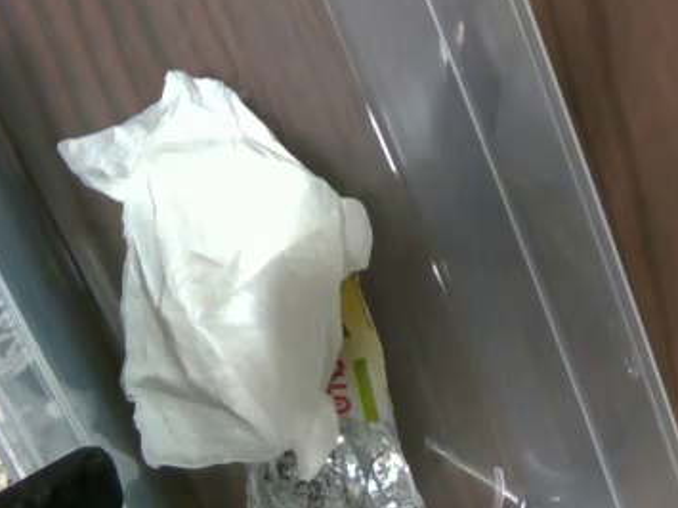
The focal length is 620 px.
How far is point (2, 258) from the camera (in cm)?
18.8
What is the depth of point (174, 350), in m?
0.19
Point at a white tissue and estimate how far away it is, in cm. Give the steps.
Pixel: (247, 237)
Opposite edges: (184, 75), (285, 450)
Size in pixels = √((285 − 184)² + (450 − 75)²) = 388 px
True size ≈ 11.9 cm
Depth = focal length × true size / size in pixels = 620 × 11.9 / 388 = 19.0 cm
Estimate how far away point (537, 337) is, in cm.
19.4
